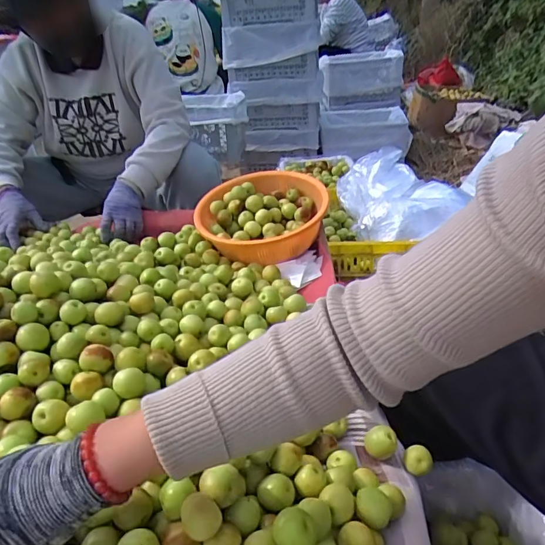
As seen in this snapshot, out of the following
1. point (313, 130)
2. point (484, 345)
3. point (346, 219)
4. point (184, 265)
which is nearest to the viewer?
point (484, 345)

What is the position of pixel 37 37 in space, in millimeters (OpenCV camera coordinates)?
(-634, -632, 1196)

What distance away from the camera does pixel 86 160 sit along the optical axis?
1376mm

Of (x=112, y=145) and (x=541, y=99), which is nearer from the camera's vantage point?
(x=112, y=145)

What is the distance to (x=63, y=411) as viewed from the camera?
0.484 m

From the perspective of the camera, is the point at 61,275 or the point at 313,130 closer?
the point at 61,275

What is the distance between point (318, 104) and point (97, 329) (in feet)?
6.360

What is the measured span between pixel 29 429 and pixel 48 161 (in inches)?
48.05

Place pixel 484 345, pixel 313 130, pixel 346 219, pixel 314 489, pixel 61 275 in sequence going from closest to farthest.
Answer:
pixel 484 345, pixel 314 489, pixel 61 275, pixel 346 219, pixel 313 130

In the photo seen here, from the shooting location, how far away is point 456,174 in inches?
80.27

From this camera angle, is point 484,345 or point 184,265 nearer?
point 484,345

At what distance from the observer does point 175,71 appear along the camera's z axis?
2.585 m

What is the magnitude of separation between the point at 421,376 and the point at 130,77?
4.304 feet

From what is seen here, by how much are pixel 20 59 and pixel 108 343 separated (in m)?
1.155

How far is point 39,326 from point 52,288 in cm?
7.9

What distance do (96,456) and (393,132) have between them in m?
2.168

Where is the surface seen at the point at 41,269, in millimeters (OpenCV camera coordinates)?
(-321, -4, 616)

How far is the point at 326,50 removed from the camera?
8.497 feet

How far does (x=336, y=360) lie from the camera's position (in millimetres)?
318

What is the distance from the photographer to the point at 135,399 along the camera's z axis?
49.9 centimetres

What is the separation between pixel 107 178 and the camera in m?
1.431

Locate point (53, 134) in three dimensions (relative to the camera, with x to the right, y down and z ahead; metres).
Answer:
(-0.692, -0.436, 1.404)

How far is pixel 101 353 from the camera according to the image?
522 millimetres
